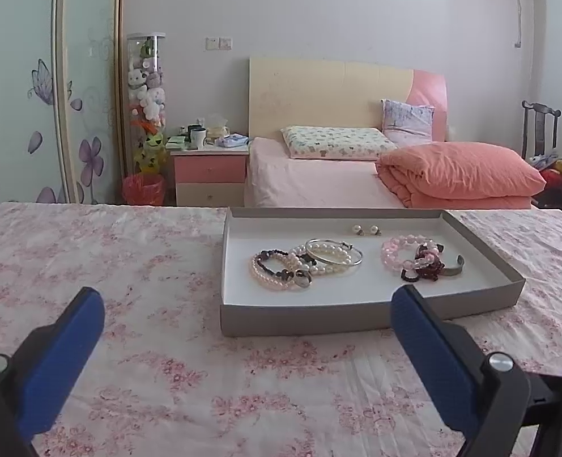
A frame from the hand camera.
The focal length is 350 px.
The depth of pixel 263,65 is 207.2 cm.
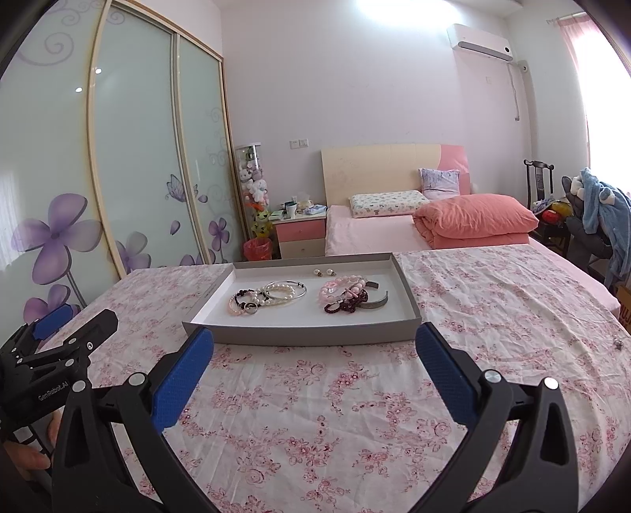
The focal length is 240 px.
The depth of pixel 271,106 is 201.9 cm.
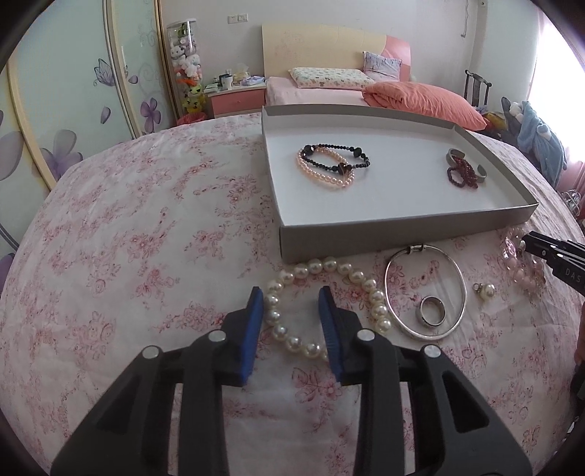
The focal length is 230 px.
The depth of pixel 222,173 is 20.8 cm.
